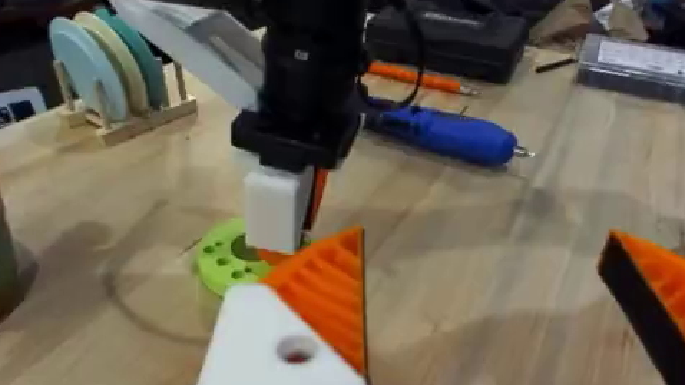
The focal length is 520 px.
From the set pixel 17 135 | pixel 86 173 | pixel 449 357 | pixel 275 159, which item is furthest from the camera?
pixel 17 135

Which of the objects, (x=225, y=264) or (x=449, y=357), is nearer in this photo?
(x=449, y=357)

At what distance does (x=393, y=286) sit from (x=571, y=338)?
0.136 meters

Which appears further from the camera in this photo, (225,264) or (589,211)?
(589,211)

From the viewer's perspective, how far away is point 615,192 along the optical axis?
0.535 m

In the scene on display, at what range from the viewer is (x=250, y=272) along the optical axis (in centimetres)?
39.1

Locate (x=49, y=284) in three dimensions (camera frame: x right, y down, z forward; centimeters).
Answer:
(-22.1, 7.0, 40.1)

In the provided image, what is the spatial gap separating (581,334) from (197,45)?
1.069 feet

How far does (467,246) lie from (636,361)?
0.156 metres

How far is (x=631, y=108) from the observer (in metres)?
0.718

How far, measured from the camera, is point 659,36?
1.274 metres

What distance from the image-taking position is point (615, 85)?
76.3cm

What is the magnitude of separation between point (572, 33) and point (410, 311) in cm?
81.7

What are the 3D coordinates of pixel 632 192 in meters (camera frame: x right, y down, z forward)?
(0.305, 0.000, 0.536)

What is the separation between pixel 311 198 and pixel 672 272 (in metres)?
0.236

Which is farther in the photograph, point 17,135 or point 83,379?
point 17,135

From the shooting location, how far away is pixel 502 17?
2.798 ft

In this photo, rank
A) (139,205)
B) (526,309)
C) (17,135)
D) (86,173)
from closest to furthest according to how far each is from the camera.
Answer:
1. (526,309)
2. (139,205)
3. (86,173)
4. (17,135)

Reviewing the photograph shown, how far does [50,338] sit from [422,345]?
25.3cm

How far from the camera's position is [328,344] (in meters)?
0.136

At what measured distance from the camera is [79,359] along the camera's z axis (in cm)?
34.3

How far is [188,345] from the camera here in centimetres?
35.4

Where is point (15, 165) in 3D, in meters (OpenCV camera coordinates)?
(-0.329, -0.027, 0.541)
